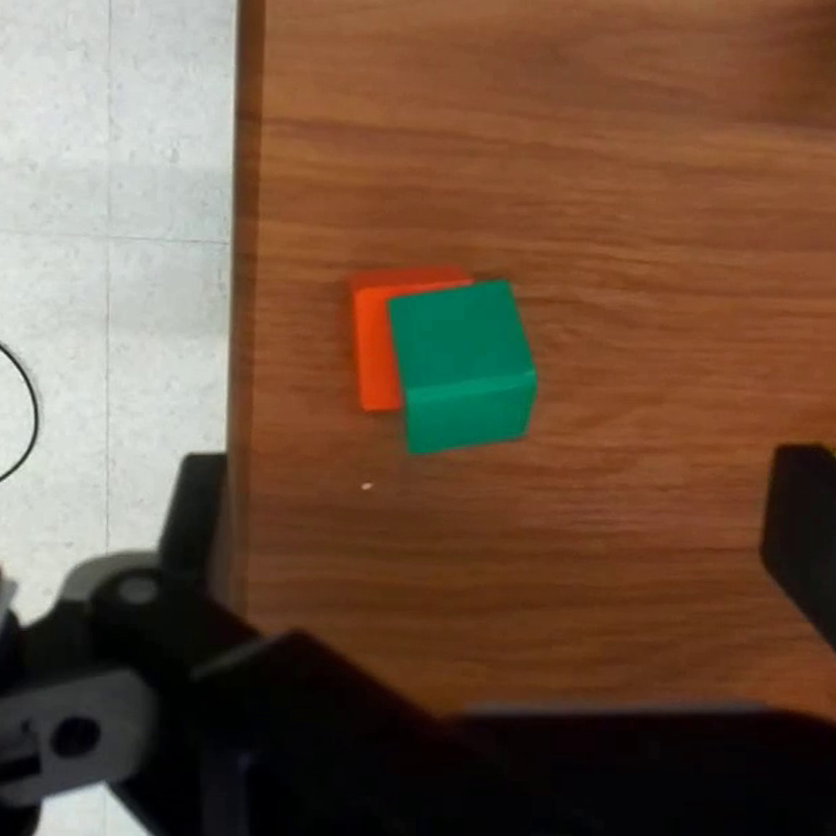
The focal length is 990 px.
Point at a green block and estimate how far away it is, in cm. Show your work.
Pixel: (463, 358)
Edge pixels: (451, 288), (477, 444)
Apparent size = √((477 − 451)² + (444 − 288)²) = 158 px
Real size ≈ 3.8 cm
Depth = focal length × real size / apparent size = 990 × 3.8 / 158 = 23.8 cm
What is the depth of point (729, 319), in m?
0.268
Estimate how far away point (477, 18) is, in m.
0.249
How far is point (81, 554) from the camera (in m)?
1.068
